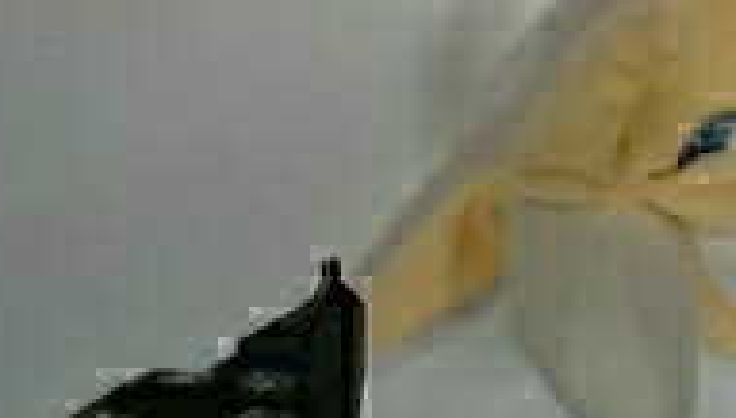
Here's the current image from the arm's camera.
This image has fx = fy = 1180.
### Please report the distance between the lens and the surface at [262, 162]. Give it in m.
0.286 meters

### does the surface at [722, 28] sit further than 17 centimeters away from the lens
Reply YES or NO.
YES

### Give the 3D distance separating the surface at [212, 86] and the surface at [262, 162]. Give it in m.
0.022 meters

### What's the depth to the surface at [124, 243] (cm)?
28.8 centimeters

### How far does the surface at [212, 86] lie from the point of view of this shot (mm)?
287 millimeters

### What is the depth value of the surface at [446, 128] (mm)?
281 millimeters

